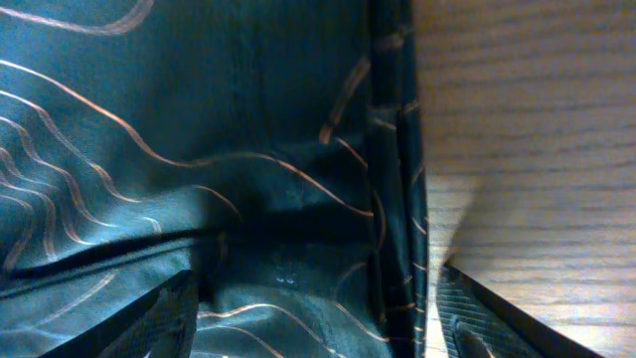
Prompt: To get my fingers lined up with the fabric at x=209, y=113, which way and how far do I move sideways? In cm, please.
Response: 2.2 to the left

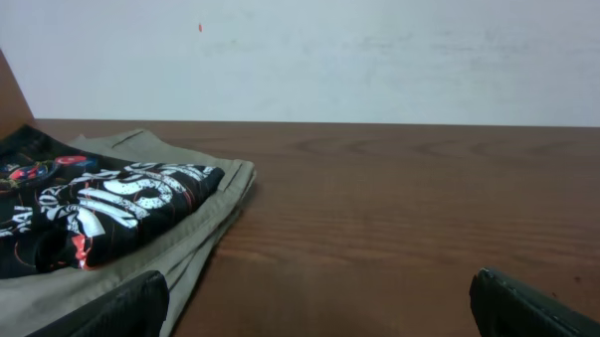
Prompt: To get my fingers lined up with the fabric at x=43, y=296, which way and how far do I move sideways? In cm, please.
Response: 18.1 to the left

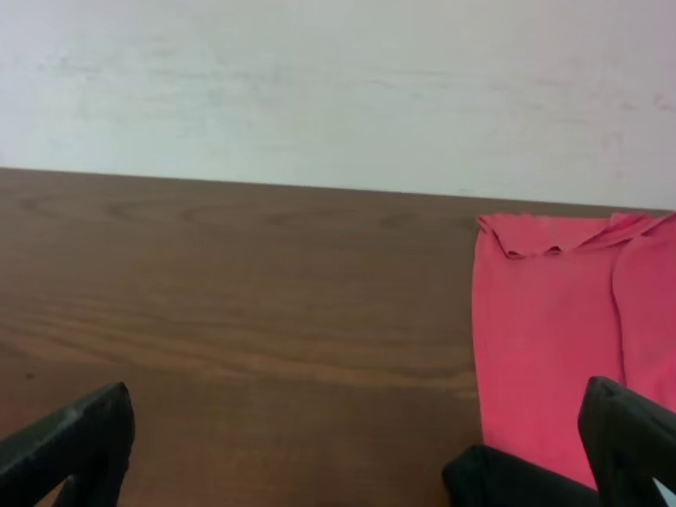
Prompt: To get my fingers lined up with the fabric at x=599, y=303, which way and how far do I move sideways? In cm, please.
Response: 21.5 to the right

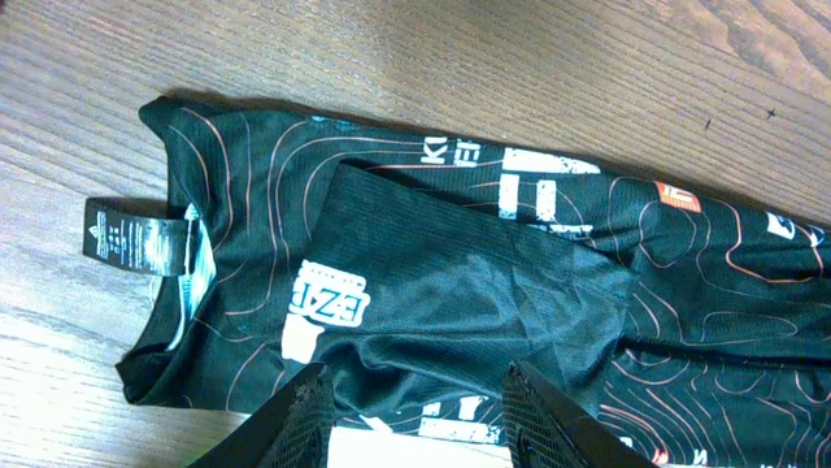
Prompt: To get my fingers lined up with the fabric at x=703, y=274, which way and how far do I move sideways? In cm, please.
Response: 17.0 to the right

